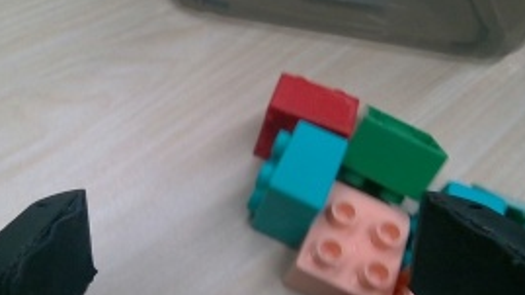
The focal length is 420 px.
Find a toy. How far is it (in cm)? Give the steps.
Location: (295, 176)
Edges: (269, 233), (320, 130)
Apparent span = √((320 - 269)² + (233 - 130)²) = 115 px
Actual span ≈ 4.1 cm
Depth = focal length × actual span / apparent span = 420 × 4.1 / 115 = 15.0 cm
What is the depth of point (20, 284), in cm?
6.6
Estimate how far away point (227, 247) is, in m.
0.157
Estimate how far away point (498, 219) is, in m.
0.078
